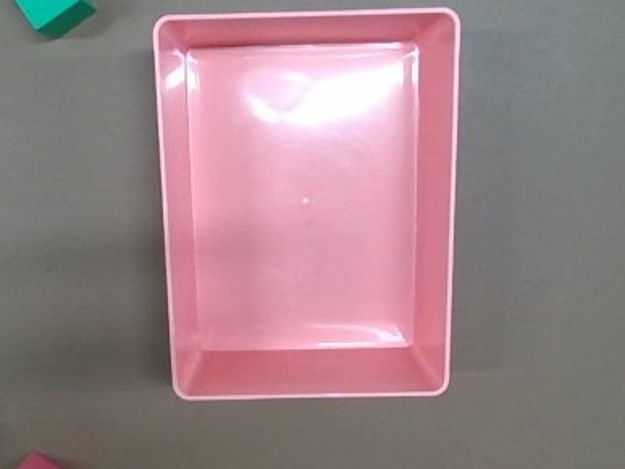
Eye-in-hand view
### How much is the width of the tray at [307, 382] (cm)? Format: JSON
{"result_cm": 24.5}

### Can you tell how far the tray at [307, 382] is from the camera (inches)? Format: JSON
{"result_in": 22.4}

